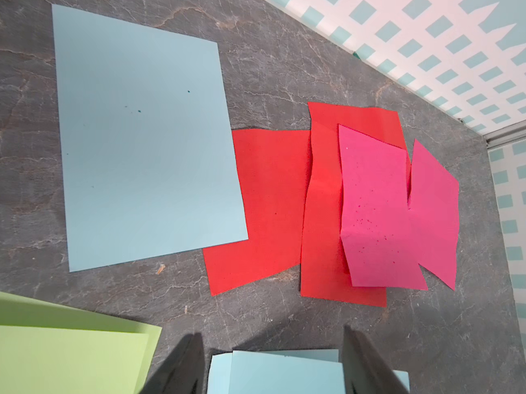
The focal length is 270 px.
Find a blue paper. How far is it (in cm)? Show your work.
Pixel: (152, 189)
Endpoints: (143, 26), (158, 255)
Apparent span = √((158 − 143)² + (255 − 26)²) = 229 px
Physical span ≈ 20.8 cm
Distance from the camera = focal length × physical span / apparent span = 270 × 20.8 / 229 = 24.5 cm
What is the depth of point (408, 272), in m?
0.377
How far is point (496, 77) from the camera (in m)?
0.531
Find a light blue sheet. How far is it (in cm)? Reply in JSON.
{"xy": [217, 392], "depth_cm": 23.2}
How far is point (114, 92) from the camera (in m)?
0.241
